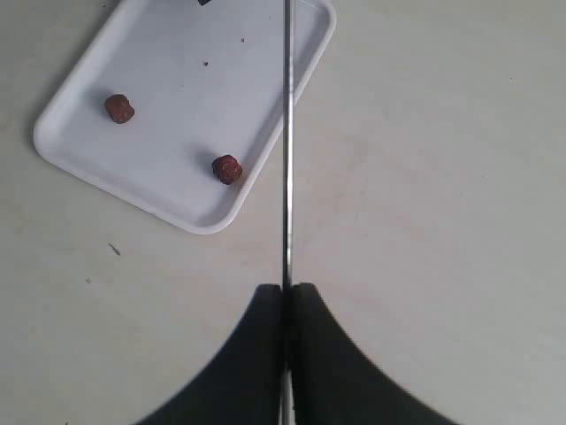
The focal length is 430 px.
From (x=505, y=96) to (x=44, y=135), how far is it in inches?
16.80

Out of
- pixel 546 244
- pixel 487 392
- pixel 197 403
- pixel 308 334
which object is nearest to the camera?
pixel 197 403

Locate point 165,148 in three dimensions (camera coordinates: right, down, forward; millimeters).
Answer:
(-105, -42, 394)

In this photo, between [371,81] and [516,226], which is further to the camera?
[371,81]

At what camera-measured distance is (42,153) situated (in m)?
0.383

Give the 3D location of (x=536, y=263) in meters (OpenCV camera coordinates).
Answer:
(0.220, 0.059, 0.381)

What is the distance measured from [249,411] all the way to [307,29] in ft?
1.372

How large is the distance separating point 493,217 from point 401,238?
0.085 meters

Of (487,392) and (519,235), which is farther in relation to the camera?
(519,235)

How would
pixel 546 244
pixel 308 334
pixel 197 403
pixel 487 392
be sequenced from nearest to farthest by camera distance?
pixel 197 403, pixel 308 334, pixel 487 392, pixel 546 244

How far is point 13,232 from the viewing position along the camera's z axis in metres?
0.375

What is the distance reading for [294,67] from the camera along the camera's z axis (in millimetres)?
419

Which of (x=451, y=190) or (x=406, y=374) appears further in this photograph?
(x=451, y=190)

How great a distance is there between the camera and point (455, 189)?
396 millimetres

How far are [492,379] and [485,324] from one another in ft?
0.140

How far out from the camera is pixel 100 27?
0.426m

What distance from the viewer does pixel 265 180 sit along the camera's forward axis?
39.3 centimetres

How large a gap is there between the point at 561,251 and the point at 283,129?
26.6 centimetres

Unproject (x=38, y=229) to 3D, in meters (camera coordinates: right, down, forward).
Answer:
(-0.208, 0.029, 0.376)

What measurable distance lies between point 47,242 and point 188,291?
128 millimetres

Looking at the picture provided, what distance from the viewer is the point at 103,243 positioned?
14.73 inches

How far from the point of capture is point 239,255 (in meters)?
0.375

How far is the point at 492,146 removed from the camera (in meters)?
0.408
